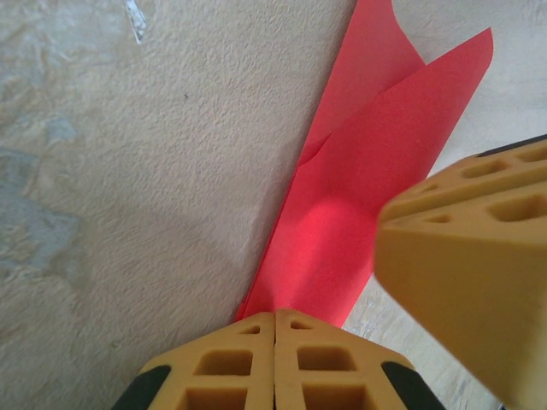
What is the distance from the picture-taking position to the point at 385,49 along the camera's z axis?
0.347ft

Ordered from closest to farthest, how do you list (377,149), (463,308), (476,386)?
(463,308), (377,149), (476,386)

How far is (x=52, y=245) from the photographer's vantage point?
0.057m

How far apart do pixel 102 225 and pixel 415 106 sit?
10.7 cm

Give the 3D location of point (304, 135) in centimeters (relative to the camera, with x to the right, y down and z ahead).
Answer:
(1.0, -1.9, 9.2)

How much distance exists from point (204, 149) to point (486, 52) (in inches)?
5.45

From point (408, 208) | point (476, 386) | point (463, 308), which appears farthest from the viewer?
point (476, 386)

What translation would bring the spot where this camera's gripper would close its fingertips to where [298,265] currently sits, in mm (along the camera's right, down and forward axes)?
(7, -16, 1)

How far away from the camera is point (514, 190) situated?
67mm

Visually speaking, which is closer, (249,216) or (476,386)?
(249,216)

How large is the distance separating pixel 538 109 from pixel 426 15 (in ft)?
0.588

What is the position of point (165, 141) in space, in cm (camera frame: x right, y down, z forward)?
(-2.1, -1.2, 6.7)

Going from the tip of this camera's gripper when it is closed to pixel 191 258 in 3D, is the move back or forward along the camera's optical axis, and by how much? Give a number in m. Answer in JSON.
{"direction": "back", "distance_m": 0.018}

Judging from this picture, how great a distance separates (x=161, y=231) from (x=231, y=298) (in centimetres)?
2.7

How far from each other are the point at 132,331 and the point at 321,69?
80mm

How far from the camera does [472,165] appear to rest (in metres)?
0.090

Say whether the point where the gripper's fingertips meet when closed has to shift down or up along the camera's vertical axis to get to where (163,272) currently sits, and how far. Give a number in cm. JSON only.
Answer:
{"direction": "up", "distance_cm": 1.9}

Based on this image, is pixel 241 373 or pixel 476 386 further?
pixel 476 386

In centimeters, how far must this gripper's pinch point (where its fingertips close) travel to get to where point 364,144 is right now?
6.1

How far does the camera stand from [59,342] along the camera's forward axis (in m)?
0.061

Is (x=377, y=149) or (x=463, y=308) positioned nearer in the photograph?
(x=463, y=308)

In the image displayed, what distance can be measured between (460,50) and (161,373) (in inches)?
5.96

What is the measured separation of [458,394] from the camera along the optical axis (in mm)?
227

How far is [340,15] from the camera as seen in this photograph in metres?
0.093

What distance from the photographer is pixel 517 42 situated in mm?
188

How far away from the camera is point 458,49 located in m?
0.131

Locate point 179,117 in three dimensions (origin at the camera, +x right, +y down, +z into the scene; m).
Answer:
(-0.019, -0.018, 0.068)
